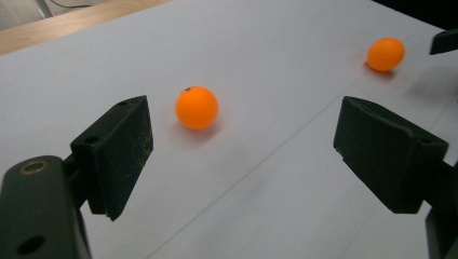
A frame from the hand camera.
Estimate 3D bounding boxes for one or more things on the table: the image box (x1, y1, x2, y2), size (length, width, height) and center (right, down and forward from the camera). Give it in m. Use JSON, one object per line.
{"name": "orange ball", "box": [175, 86, 218, 130], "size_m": [0.035, 0.031, 0.038], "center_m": [-0.029, -0.013, 0.216]}

